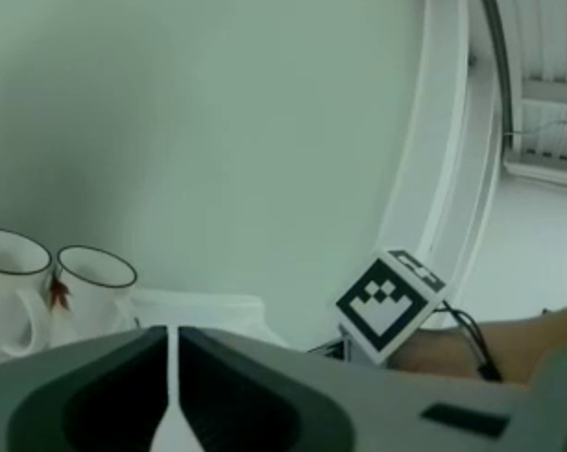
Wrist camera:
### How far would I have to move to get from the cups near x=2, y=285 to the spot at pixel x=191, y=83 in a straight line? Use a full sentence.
As the crow flies, the cups near x=2, y=285 to the spot at pixel x=191, y=83 is 42.6 cm.

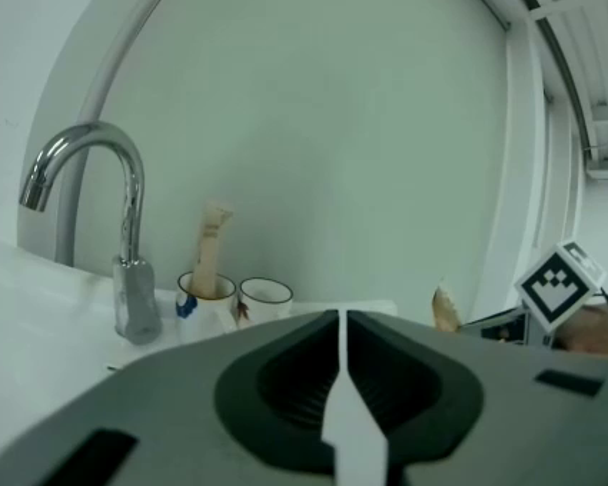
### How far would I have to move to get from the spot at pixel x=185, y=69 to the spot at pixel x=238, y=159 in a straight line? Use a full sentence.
As the crow flies, the spot at pixel x=185, y=69 to the spot at pixel x=238, y=159 is 24.1 cm.

